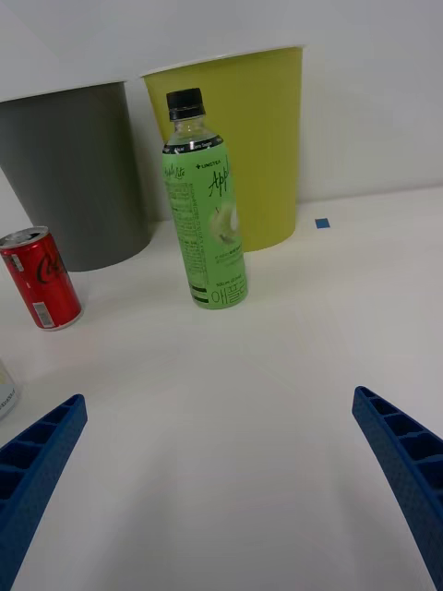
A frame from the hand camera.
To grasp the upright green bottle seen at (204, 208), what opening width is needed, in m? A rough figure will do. 0.06 m
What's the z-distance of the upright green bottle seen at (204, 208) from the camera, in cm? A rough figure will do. 33 cm
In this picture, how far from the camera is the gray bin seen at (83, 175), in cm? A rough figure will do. 46 cm
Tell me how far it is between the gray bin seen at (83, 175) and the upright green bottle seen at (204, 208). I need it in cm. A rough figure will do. 22 cm
